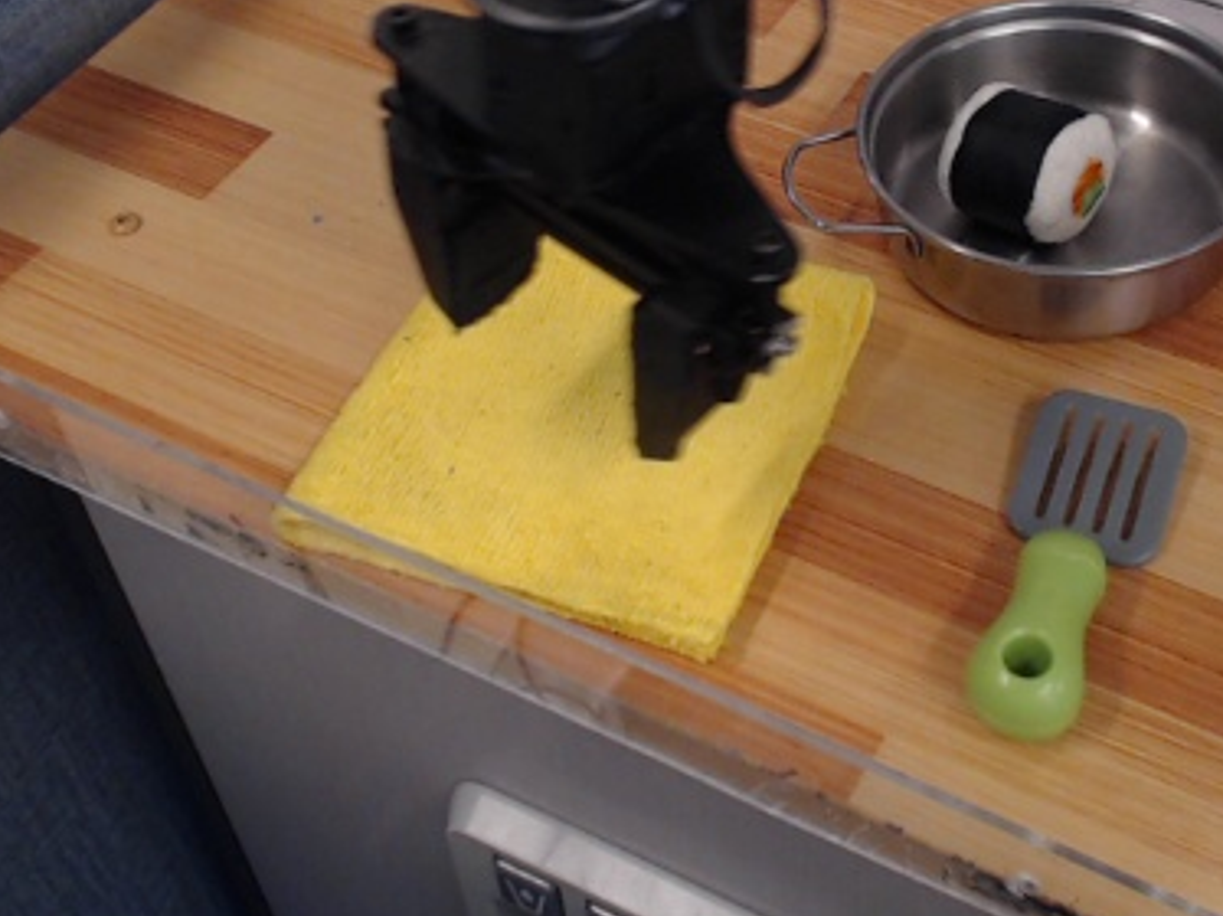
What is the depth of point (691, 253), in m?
0.368
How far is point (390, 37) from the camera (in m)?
0.386
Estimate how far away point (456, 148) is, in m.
0.392
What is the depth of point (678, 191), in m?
0.363
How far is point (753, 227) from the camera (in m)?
0.359
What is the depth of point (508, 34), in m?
0.346
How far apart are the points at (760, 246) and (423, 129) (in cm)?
7.9
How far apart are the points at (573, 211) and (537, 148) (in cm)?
2.3
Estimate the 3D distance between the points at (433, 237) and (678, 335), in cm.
6.8
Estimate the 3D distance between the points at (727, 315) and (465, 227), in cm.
7.1
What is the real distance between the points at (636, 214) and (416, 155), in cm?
5.5
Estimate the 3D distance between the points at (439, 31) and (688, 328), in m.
0.080
